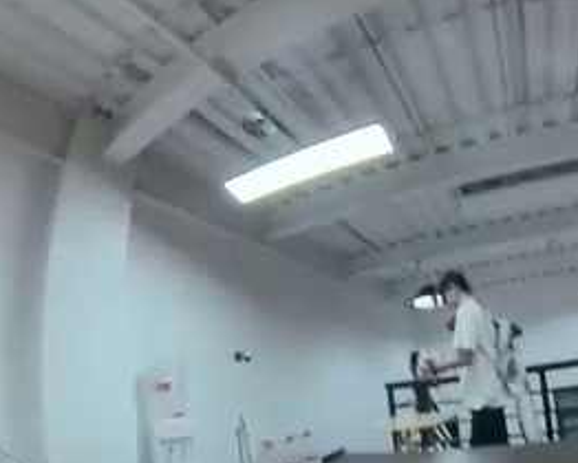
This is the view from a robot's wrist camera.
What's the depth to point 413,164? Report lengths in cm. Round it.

About 314 cm from the camera.

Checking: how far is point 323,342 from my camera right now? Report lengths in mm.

Approximately 4257 mm.

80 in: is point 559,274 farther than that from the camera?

yes

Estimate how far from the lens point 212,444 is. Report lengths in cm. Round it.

Close to 268 cm.

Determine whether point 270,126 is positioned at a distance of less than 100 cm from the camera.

no

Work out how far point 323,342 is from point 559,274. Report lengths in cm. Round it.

Around 402 cm.

